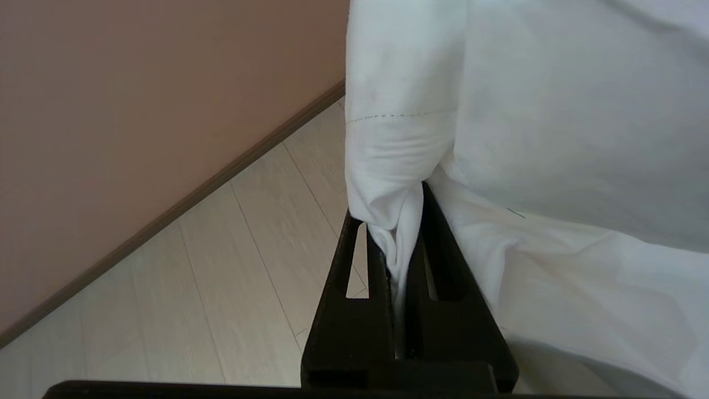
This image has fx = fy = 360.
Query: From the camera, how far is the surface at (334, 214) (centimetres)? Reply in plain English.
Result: The range from the camera to the surface at (334, 214) is 91.8 centimetres.
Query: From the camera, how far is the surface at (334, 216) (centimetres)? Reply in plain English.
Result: The range from the camera to the surface at (334, 216) is 91.5 centimetres.
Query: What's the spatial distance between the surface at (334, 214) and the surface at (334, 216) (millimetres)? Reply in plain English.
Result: The surface at (334, 214) and the surface at (334, 216) are 8 millimetres apart.
